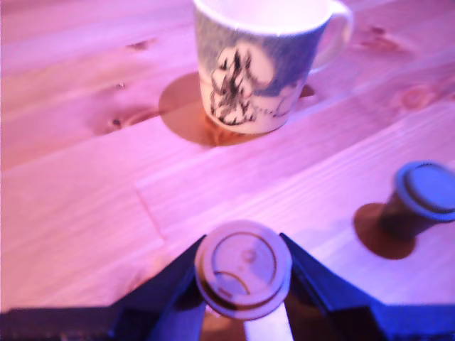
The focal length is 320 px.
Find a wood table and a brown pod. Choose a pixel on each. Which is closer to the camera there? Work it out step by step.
Wood table: pixel (78, 199), depth ≈ 19.1 cm
Brown pod: pixel (243, 268), depth ≈ 9.6 cm
Compare the depths: 9.6 < 19.1
Answer: brown pod
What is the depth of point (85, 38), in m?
0.288
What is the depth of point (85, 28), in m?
0.297
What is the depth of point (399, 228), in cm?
18.3
